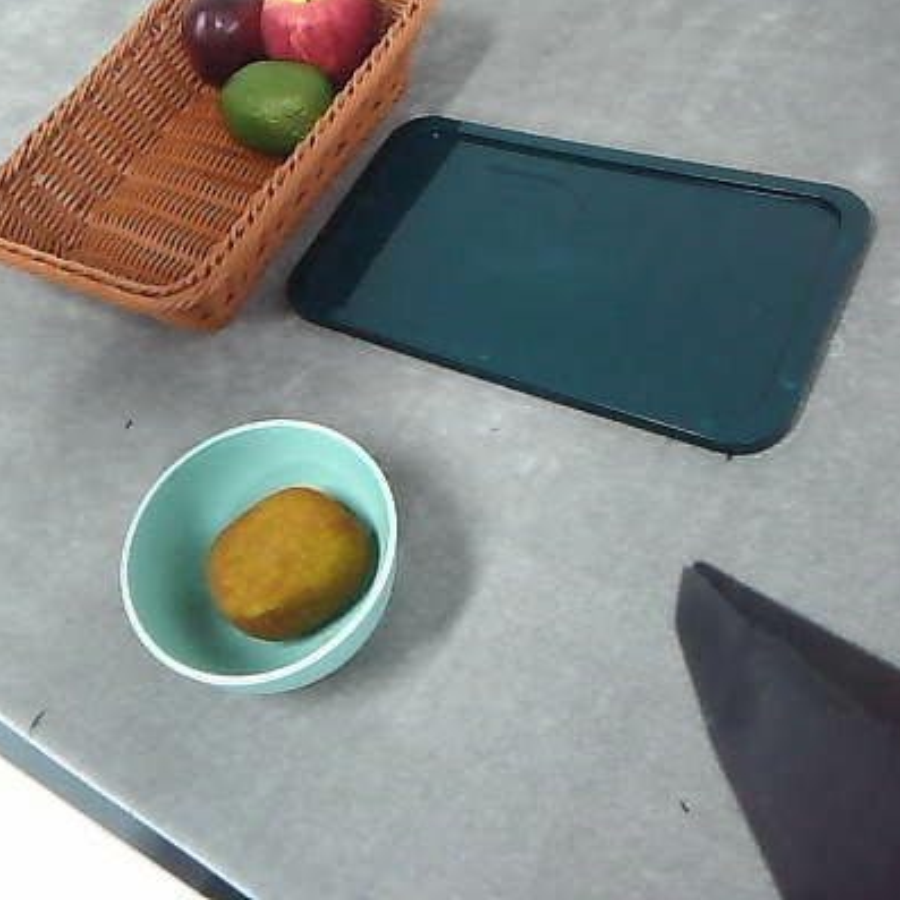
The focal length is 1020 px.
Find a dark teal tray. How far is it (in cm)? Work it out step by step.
Position in the image: (581, 275)
Endpoints: (351, 188), (830, 335)
Size in pixels = √((830 − 351)² + (335 − 188)²) = 501 px
Actual size ≈ 26.8 cm
Distance = focal length × actual size ÷ size in pixels = 1020 × 26.8 ÷ 501 = 54.6 cm
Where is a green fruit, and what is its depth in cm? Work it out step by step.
Position in the image: (277, 103)
Endpoints: (241, 142), (299, 64)
Size in pixels = √((299 − 241)² + (142 − 64)²) = 97 px
Actual size ≈ 5.7 cm
Distance = focal length × actual size ÷ size in pixels = 1020 × 5.7 ÷ 97 = 59.9 cm
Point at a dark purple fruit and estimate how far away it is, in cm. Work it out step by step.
Position in the image: (225, 30)
Endpoints: (184, 34), (259, 31)
Size in pixels = √((259 − 184)² + (34 − 31)²) = 75 px
Actual size ≈ 4.9 cm
Distance = focal length × actual size ÷ size in pixels = 1020 × 4.9 ÷ 75 = 66.6 cm
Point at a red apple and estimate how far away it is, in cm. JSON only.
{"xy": [323, 21], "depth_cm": 60.6}
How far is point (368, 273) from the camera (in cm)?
56.6
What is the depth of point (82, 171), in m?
0.648
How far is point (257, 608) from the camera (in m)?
0.425
